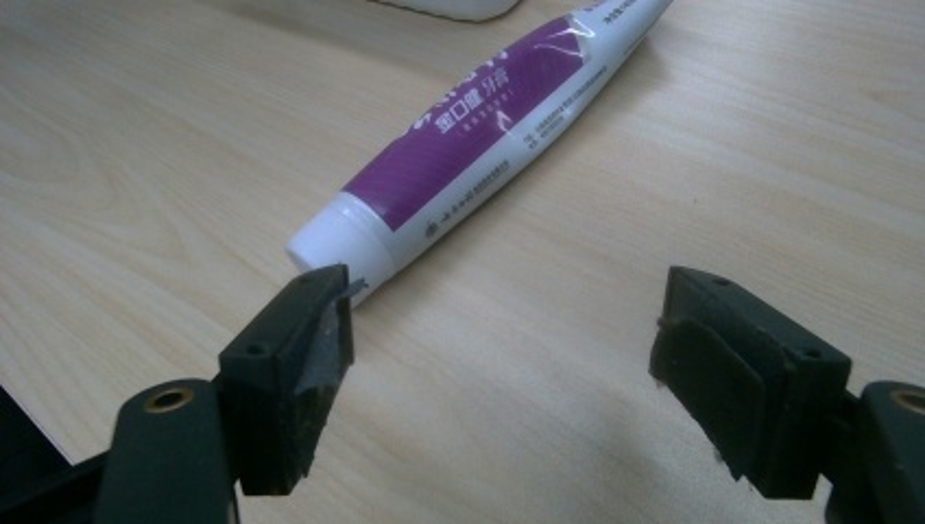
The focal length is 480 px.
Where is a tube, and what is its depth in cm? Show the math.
Position in the image: (487, 129)
Endpoints: (448, 92), (517, 171)
Size in pixels = √((517 − 448)² + (171 − 92)²) = 105 px
Actual size ≈ 3.4 cm
Depth = focal length × actual size / size in pixels = 480 × 3.4 / 105 = 15.5 cm
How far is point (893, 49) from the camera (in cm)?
19.0
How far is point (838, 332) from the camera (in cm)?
13.0
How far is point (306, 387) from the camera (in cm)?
7.4
